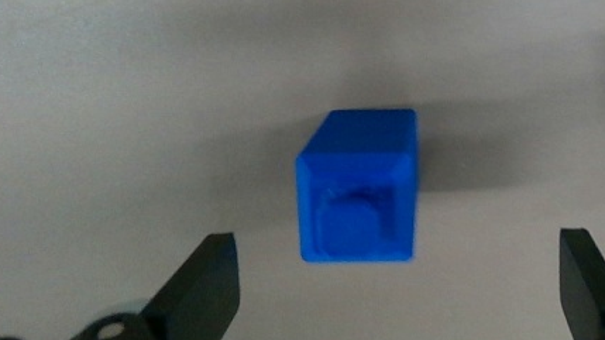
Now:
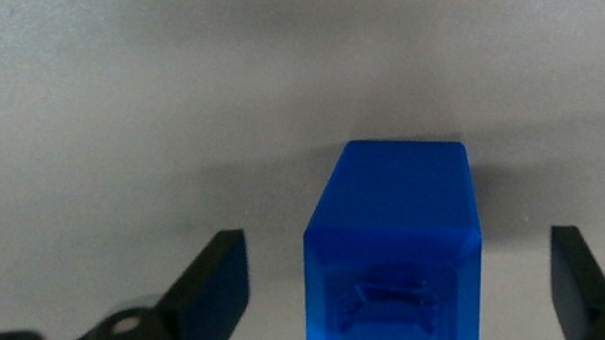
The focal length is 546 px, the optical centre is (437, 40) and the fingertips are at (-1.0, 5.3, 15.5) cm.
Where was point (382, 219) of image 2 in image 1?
[347, 149]
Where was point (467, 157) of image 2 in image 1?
[416, 118]
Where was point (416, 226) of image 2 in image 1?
[368, 152]
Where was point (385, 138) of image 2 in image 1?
[358, 108]
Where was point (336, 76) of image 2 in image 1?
[319, 64]
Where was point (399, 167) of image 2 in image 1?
[365, 124]
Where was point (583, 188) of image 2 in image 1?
[506, 142]
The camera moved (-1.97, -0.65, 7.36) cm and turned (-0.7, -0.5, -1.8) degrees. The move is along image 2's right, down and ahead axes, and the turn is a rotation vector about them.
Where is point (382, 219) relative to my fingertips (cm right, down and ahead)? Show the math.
Same point in image 1: (347, 149)
Lens distortion: small
With the camera's turn undone = (347, 149) rotated by (0.7, 0.5, 1.8) degrees = (349, 139)
Parallax in y = 139 − 219 = -80 px
Pixels from centre = 139 − 40 = 99 px
Depth = (focal length × move down − pixels from centre × move ahead) / parallax = (546 × (-0.65) − 99 × 7.36) / (-80) = (-354.9 − 728.64) / (-80) = -1083.54 / (-80) = 13.5 cm
Right of the camera = (x − centre x) × depth / focal length = (382 − 437) × 13.5 / 546 = -1.4 cm
Down from the camera = (y − centre y) × depth / focal length = (219 − 40) × 13.5 / 546 = 4.4 cm
Offset = (right, down, depth) − fingertips = (-1.4, 4.4, 13.5) − (-1.0, 5.3, 15.5) = (-0.4, -0.9, -2.0) cm
Between the fingers? maybe
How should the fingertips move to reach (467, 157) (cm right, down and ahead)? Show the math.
Same point in image 1: (416, 118)
Lens distortion: small
With the camera's turn undone = (416, 118) rotated by (0.7, 0.5, 1.8) degrees = (418, 111)
Parallax in x = 418 − 467 = -49 px
Pixels from centre = 418 − 437 = -19 px
Depth = (focal length × move right − pixels from centre × move ahead) / parallax = (546 × (-1.97) − (-19) × 7.36) / (-49) = (-1075.62 − (-139.84)) / (-49) = -935.78 / (-49) = 19.1 cm
Right of the camera = (x − centre x) × depth / focal length = (467 − 437) × 19.1 / 546 = 1.0 cm
Down from the camera = (y − centre y) × depth / focal length = (157 − 40) × 19.1 / 546 = 4.1 cm
Offset = (right, down, depth) − fingertips = (1.0, 4.1, 19.1) − (-1.0, 5.3, 15.5) = (2.0, -1.2, 3.6) cm
Between the fingers? no
